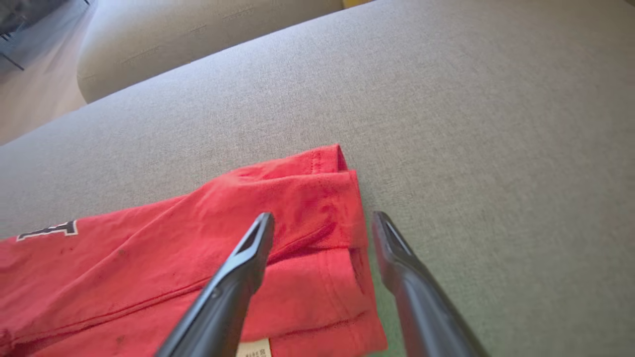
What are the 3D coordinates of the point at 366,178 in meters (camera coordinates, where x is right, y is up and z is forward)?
(0.034, 0.014, 0.171)

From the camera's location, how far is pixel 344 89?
21.2cm

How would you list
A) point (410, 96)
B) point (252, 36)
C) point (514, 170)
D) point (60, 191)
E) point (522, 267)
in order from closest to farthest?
point (522, 267) → point (514, 170) → point (410, 96) → point (60, 191) → point (252, 36)

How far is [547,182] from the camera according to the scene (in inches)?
5.73

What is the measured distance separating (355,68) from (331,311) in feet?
0.666

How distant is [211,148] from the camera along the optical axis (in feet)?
0.711

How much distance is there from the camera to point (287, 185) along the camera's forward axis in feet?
0.490

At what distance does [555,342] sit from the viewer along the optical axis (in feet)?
0.384

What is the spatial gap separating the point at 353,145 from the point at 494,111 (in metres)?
0.103

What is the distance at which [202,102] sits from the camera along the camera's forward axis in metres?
0.253

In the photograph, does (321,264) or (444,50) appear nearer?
(321,264)

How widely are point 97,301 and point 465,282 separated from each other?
9.22 inches

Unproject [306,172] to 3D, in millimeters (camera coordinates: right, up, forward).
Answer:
(-7, 17, 162)

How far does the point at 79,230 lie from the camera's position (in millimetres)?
191

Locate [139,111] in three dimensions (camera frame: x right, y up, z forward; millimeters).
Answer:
(-205, 100, 277)

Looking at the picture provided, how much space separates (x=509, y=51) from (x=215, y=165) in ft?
0.860

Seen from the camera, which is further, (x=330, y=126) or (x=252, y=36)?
(x=252, y=36)

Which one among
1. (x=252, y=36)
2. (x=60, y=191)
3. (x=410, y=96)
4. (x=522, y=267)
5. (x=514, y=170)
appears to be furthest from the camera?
(x=252, y=36)

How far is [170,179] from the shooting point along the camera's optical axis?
0.213 meters

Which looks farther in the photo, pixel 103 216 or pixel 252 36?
pixel 252 36

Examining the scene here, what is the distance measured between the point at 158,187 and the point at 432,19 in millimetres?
302

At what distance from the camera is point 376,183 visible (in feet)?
0.553

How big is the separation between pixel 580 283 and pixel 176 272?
23.4cm
